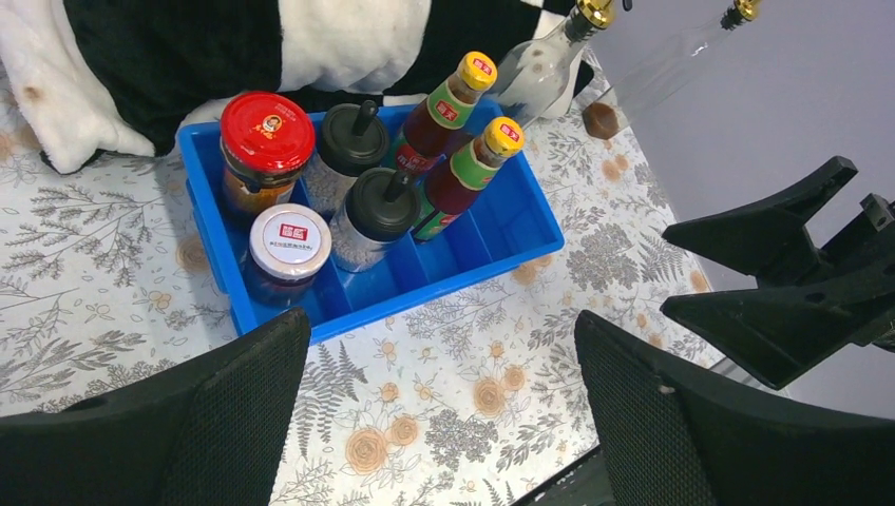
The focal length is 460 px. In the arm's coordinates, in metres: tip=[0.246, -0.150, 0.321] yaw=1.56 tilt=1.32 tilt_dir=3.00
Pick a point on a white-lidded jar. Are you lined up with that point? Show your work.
White-lidded jar: pixel (290, 239)
Spot straight below the gripper: (286, 404)
Offset right in the image ~ -0.029 m
Offset up in the image ~ 0.112 m
Image right, in the arm's axes = (cos(yaw), sin(yaw)) = (cos(1.56), sin(1.56)) = (0.011, 1.000)
Image up, in the arm's axes = (-sin(yaw), cos(yaw)) = (-1.000, 0.011)
Move = offset right * image right + offset up * image up = -0.029 * (0.011, 1.000) + 0.112 * (-1.000, 0.011) = (-0.112, -0.028) m
Target = tip + move = (0.246, -0.150) + (-0.112, -0.028) = (0.134, -0.178) m
Length of the move = sqrt((-0.112)**2 + (-0.028)**2) = 0.115 m
Lined up (within 0.02 m)? 0.115 >= 0.02, so no
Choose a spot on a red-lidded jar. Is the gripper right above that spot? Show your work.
Red-lidded jar: pixel (265, 123)
Spot straight below the gripper: (286, 404)
Offset right in the image ~ -0.065 m
Offset up in the image ~ 0.180 m
Image right, in the arm's axes = (cos(yaw), sin(yaw)) = (cos(1.56), sin(1.56)) = (0.011, 1.000)
Image up, in the arm's axes = (-sin(yaw), cos(yaw)) = (-1.000, 0.011)
Move = offset right * image right + offset up * image up = -0.065 * (0.011, 1.000) + 0.180 * (-1.000, 0.011) = (-0.181, -0.063) m
Target = tip + move = (0.246, -0.150) + (-0.181, -0.063) = (0.065, -0.213) m
Length of the move = sqrt((-0.181)**2 + (-0.063)**2) = 0.192 m
Lined up (within 0.02 m)? 0.192 >= 0.02, so no
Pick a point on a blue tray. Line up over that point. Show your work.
Blue tray: pixel (505, 234)
Spot straight below the gripper: (286, 404)
Offset right in the image ~ 0.235 m
Offset up in the image ~ 0.220 m
Image right, in the arm's axes = (cos(yaw), sin(yaw)) = (cos(1.56), sin(1.56)) = (0.011, 1.000)
Image up, in the arm's axes = (-sin(yaw), cos(yaw)) = (-1.000, 0.011)
Move = offset right * image right + offset up * image up = 0.235 * (0.011, 1.000) + 0.220 * (-1.000, 0.011) = (-0.217, 0.237) m
Target = tip + move = (0.246, -0.150) + (-0.217, 0.237) = (0.029, 0.087) m
Length of the move = sqrt((-0.217)**2 + 0.237**2) = 0.321 m
Lined up already (within 0.02 m)? 0.321 >= 0.02, so no
